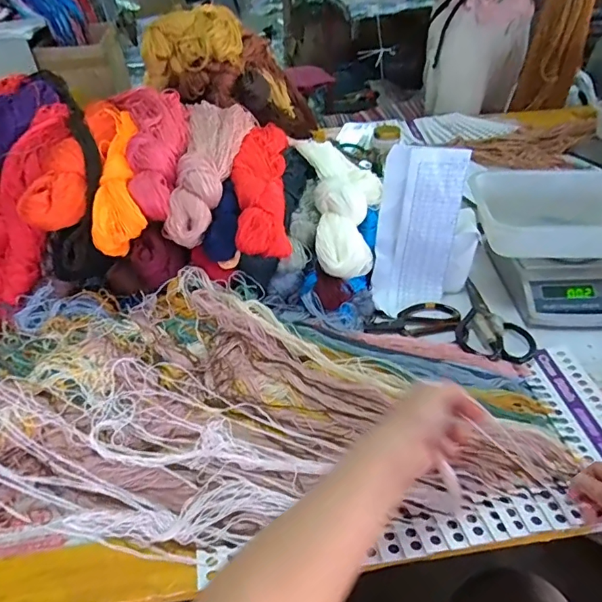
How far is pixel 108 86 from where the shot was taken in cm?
239.0

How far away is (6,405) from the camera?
1.861ft

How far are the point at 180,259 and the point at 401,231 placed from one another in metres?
0.343

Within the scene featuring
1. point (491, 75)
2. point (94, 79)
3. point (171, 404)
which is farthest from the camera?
point (94, 79)

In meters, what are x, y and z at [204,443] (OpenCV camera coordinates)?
(-0.112, 0.165, 0.548)

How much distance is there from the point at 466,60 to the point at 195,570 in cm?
150.3

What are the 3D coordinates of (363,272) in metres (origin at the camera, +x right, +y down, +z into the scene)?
(0.097, -0.045, 0.741)

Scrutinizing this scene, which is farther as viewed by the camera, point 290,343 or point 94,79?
point 94,79

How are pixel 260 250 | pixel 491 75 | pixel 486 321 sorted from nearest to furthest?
1. pixel 260 250
2. pixel 486 321
3. pixel 491 75

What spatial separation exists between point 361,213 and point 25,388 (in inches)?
20.24

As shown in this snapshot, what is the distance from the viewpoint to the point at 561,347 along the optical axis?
2.268 ft

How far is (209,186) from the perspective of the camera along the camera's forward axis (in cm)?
63.7

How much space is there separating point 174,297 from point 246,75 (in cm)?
55.9

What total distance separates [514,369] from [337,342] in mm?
246

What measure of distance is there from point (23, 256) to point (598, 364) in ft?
2.661

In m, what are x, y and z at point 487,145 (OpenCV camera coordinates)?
(0.494, -0.412, 1.256)

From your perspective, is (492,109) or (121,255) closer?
(121,255)

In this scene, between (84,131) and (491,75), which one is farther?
(491,75)

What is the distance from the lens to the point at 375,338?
69.0 centimetres

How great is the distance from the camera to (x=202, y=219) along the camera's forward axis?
643 mm

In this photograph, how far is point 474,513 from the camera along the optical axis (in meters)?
0.504

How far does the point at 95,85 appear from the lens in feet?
7.749

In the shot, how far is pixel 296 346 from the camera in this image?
63.7 centimetres
